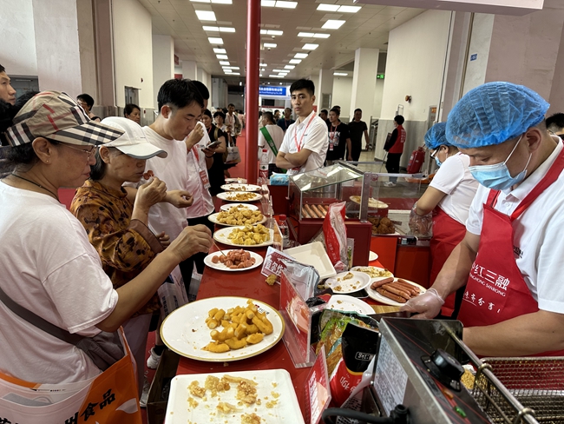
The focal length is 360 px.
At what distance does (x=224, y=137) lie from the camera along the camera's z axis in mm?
5797

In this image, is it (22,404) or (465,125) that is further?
(465,125)

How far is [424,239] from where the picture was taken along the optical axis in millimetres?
3162

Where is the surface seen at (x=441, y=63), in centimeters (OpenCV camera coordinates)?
(378, -351, 846)

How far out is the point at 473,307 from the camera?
161 cm

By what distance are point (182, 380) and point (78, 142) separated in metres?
0.83

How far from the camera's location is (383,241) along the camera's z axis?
10.0ft

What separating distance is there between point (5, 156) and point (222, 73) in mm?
28030

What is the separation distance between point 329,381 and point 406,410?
13.6 inches

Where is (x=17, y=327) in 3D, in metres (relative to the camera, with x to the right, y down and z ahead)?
(-0.83, 0.36, 1.12)

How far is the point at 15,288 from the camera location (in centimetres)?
109

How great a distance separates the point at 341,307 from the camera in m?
1.60

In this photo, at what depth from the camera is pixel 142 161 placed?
1878 millimetres

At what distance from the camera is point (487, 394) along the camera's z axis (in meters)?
0.68

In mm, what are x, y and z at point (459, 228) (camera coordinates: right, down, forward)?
(1380, 125, 2771)

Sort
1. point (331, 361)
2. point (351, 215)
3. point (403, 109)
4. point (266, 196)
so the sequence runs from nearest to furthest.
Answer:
1. point (331, 361)
2. point (351, 215)
3. point (266, 196)
4. point (403, 109)

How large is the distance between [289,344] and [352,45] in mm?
14654

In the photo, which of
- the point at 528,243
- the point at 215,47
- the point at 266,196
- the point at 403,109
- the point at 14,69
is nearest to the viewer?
the point at 528,243

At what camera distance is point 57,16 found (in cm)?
659

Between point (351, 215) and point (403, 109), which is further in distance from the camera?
point (403, 109)

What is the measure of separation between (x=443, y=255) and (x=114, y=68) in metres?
8.22

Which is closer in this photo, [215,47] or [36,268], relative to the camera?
[36,268]

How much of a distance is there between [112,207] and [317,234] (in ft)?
3.80
